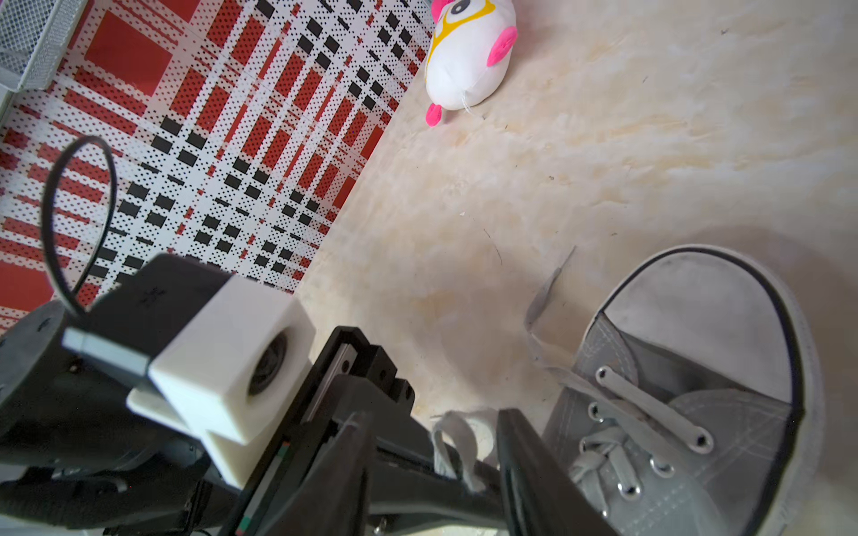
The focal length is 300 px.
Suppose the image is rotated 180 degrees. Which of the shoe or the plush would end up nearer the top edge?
the shoe

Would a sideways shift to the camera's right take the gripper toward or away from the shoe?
toward

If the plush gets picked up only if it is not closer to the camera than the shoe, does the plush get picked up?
yes

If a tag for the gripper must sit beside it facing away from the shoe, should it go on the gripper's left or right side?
left

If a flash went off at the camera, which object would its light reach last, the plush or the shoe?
the plush

